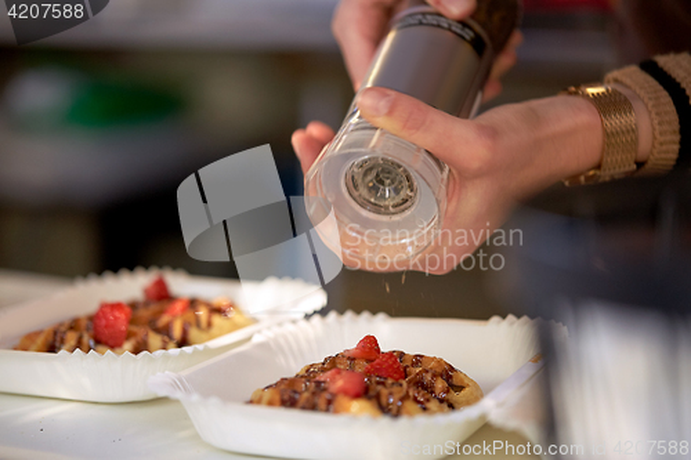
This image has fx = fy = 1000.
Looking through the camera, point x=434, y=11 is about 56.4 cm away.
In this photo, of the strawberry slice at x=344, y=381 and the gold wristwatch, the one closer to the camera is the strawberry slice.
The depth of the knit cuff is 59.7 cm.
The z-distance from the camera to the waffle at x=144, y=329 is 58.9 cm.
